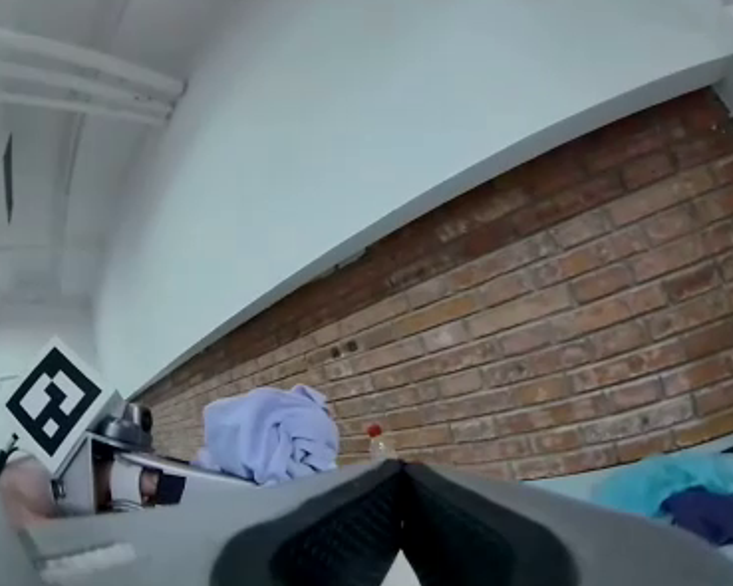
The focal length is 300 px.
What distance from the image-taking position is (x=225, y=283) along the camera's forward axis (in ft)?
3.44

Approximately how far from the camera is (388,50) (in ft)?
2.06

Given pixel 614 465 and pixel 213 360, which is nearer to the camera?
pixel 614 465

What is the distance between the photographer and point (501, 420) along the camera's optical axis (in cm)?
61.0

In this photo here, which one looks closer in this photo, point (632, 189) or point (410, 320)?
point (632, 189)

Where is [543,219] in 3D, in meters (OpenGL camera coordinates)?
(0.366, 0.159, -0.562)

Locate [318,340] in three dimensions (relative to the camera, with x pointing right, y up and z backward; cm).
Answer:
(-15.3, -15.1, -95.1)

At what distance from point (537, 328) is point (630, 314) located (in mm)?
192

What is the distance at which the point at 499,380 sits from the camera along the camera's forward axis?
617mm

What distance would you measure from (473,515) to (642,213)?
2.190ft

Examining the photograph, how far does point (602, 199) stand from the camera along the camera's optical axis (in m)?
0.49

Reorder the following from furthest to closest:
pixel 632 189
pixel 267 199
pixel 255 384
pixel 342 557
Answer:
pixel 255 384 > pixel 267 199 > pixel 632 189 > pixel 342 557

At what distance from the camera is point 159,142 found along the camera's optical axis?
5.263 ft

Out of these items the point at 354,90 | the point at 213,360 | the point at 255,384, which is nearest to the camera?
the point at 354,90

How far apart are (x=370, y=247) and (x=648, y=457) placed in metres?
0.84

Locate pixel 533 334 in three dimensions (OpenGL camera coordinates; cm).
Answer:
(35.2, -8.6, -57.5)

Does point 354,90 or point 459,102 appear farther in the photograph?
point 354,90

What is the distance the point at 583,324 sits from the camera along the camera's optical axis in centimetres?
51.3

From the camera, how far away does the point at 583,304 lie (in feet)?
1.69

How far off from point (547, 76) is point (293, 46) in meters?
0.82

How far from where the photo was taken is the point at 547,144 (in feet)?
1.59

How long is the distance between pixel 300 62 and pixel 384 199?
0.60 m

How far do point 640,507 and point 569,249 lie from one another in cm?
48.9
